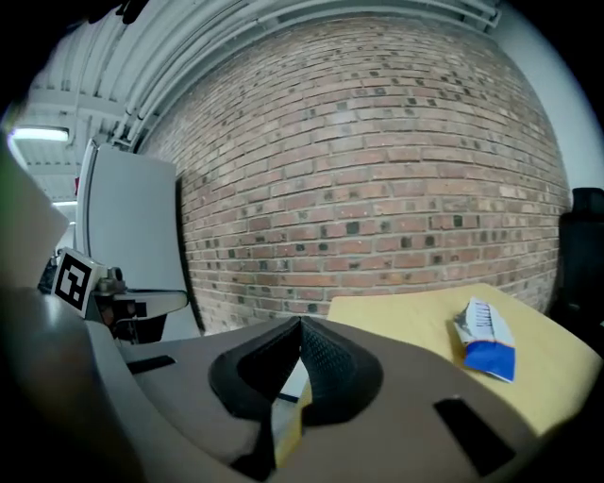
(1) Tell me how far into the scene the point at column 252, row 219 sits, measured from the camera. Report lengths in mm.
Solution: ~573 millimeters
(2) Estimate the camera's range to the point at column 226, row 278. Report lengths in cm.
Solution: ~67.3 centimeters
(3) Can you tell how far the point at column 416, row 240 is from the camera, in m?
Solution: ~0.393 meters
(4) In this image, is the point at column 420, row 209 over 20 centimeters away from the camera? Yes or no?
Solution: Yes
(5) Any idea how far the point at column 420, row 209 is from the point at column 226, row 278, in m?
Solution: ~0.876 meters
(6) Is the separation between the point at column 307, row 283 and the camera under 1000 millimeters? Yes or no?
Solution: Yes
